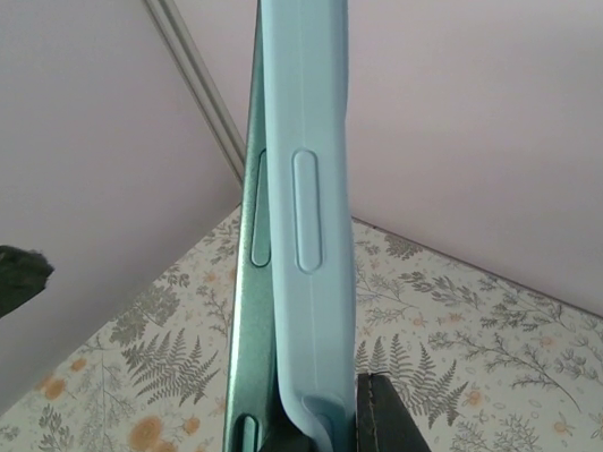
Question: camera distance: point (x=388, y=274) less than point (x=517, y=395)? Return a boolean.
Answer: False

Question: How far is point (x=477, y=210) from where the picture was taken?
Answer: 509 mm

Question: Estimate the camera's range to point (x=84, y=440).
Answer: 576 mm

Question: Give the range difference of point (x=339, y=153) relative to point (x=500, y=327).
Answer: -433 mm

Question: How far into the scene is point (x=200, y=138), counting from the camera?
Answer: 786 mm

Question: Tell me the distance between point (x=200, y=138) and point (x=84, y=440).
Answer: 450 mm

